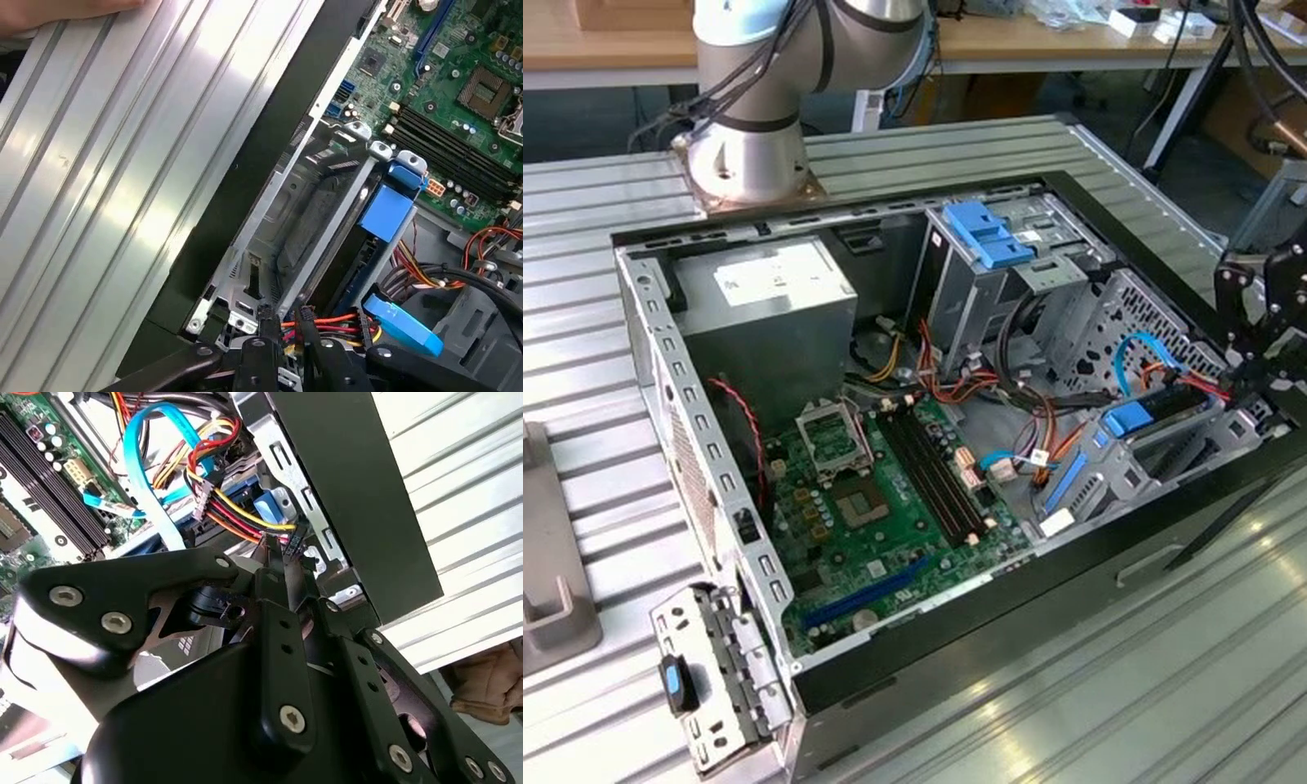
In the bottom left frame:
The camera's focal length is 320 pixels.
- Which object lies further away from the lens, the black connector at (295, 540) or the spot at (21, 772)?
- Out of the black connector at (295, 540) and the spot at (21, 772), the one further from the camera is the spot at (21, 772).
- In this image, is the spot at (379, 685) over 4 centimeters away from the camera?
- Yes.
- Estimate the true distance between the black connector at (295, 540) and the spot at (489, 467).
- The black connector at (295, 540) and the spot at (489, 467) sit about 26.5 centimeters from each other.
